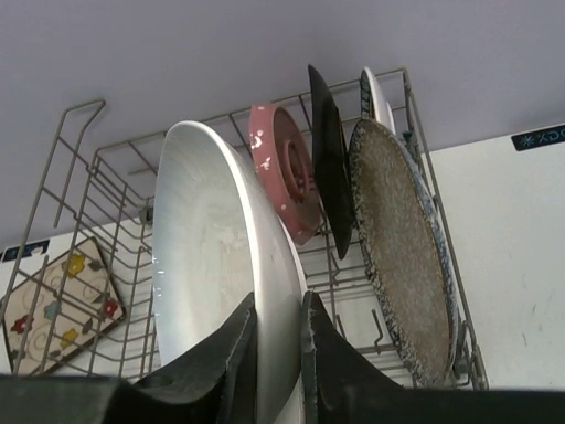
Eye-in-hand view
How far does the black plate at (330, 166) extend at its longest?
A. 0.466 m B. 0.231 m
B
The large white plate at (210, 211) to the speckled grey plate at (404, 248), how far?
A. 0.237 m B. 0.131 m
A
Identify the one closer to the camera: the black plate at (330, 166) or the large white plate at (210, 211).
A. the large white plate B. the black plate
A
